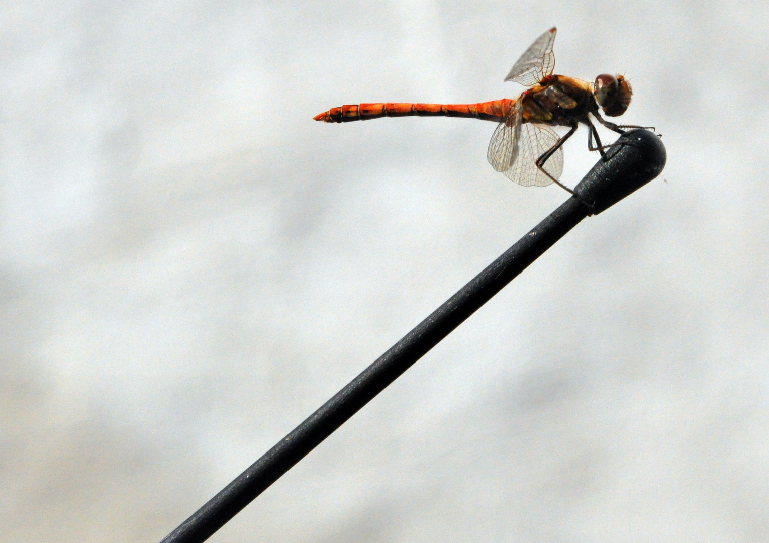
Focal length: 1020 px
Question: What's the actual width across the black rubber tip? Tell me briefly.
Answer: Somewhere near 6 mm.

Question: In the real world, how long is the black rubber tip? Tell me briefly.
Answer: Somewhere around 11 mm.

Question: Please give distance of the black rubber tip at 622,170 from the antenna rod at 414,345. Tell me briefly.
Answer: I get 31 mm.

